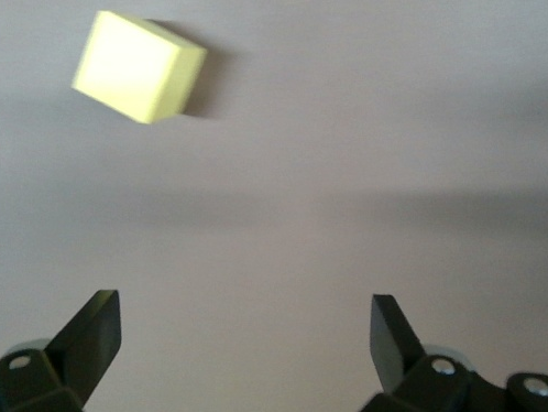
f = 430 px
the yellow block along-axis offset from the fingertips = 14.0 centimeters.
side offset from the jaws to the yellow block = Left: 8.2 centimeters.
